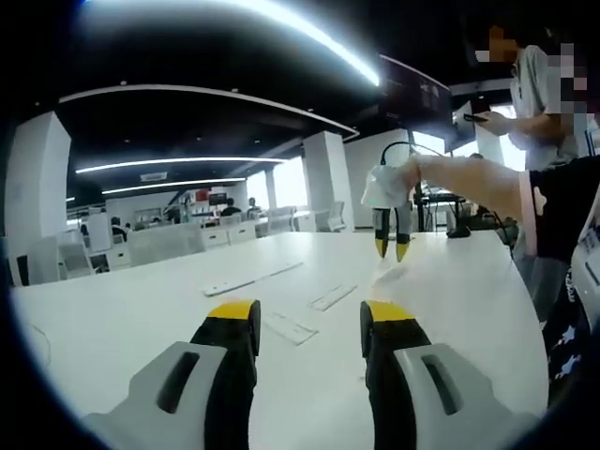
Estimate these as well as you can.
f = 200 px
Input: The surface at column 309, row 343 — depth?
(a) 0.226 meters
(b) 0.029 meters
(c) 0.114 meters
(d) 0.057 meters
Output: a
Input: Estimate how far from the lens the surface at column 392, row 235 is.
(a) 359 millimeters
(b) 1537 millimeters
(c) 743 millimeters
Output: c
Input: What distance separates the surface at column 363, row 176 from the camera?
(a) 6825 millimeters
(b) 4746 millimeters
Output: b
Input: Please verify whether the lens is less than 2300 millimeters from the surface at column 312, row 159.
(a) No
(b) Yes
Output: a
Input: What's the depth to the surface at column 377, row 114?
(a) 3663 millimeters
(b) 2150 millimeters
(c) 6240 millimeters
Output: a
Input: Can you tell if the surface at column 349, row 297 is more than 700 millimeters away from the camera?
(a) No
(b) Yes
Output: a
